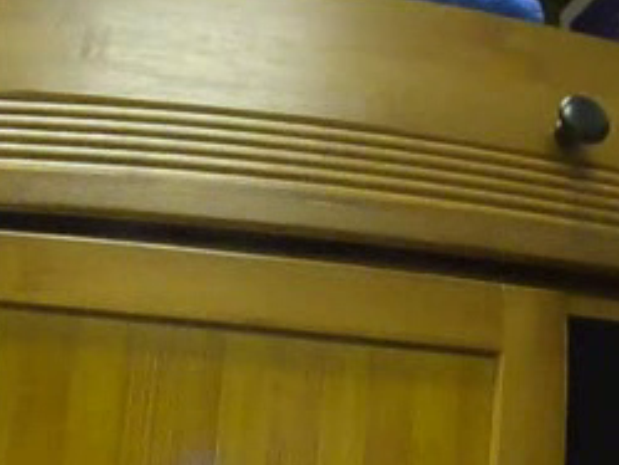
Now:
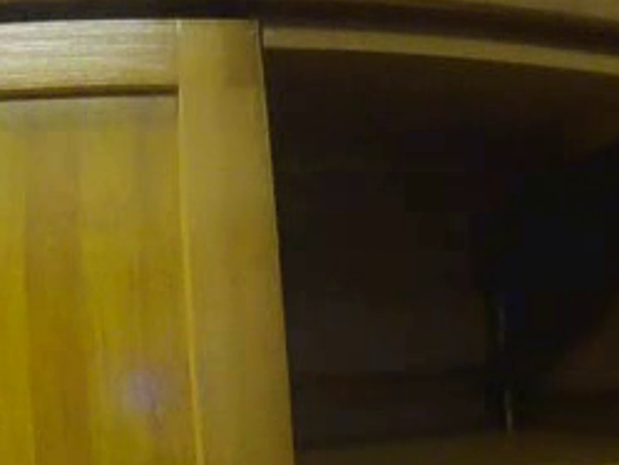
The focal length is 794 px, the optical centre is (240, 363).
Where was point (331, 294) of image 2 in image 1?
out of view
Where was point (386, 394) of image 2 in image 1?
out of view
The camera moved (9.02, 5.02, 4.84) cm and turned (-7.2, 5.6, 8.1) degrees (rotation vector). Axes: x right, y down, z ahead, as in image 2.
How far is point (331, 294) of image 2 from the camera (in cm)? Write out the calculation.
Same point in image 1: out of view, so can't triangulate
Estimated depth ≈ 60.1 cm
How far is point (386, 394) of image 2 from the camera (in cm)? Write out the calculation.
Same point in image 1: out of view, so can't triangulate
Estimated depth ≈ 61.4 cm
